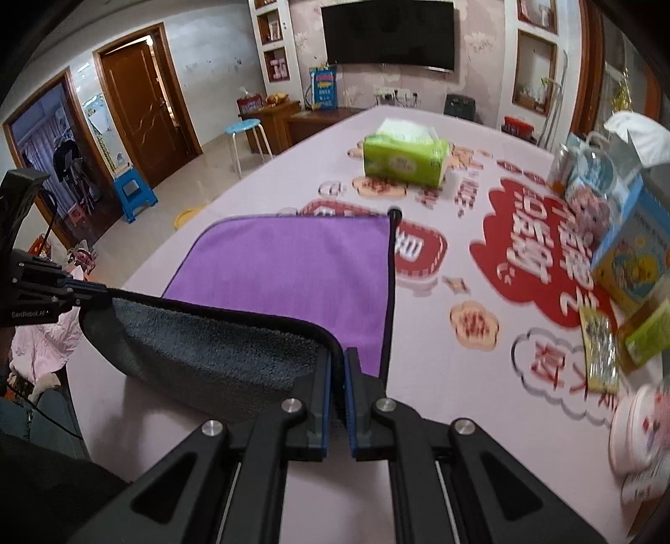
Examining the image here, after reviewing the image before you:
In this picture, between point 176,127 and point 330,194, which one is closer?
point 330,194

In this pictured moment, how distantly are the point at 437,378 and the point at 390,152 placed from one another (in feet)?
1.098

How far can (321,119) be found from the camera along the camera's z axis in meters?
1.815

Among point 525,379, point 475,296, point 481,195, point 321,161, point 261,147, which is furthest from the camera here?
point 261,147

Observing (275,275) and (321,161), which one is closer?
(275,275)

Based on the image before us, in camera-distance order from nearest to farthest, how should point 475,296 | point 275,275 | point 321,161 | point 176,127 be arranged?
point 475,296
point 275,275
point 321,161
point 176,127

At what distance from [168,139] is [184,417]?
358.8 cm

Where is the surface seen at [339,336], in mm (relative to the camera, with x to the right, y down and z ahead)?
(3, 46, 238)

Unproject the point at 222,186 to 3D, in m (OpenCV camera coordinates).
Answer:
(-1.002, -0.894, 1.985)

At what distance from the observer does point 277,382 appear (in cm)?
13.1

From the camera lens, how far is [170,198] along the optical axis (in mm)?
2070

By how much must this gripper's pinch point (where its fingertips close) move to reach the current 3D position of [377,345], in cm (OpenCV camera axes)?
(3.7, 1.7, 9.8)

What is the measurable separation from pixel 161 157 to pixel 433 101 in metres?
3.121

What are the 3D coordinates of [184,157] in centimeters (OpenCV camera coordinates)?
(-202.4, -174.8, 267.3)

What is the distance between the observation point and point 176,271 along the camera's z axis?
31.6cm

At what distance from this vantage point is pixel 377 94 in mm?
1712

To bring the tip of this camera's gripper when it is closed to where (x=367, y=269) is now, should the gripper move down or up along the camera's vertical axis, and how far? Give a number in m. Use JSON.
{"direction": "up", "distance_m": 0.056}

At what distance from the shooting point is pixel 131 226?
1.901 m

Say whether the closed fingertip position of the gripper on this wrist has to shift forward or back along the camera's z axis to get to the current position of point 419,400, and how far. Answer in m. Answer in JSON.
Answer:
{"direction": "forward", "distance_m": 0.067}

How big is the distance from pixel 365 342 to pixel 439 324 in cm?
7.7

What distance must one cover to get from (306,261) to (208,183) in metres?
2.347

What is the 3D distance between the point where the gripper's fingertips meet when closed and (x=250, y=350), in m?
0.049

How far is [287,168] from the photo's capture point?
465 mm

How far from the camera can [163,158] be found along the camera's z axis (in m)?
2.417

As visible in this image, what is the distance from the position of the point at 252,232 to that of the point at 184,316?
21.7 cm

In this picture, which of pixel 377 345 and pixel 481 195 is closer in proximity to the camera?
pixel 377 345

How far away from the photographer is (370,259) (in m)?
0.290
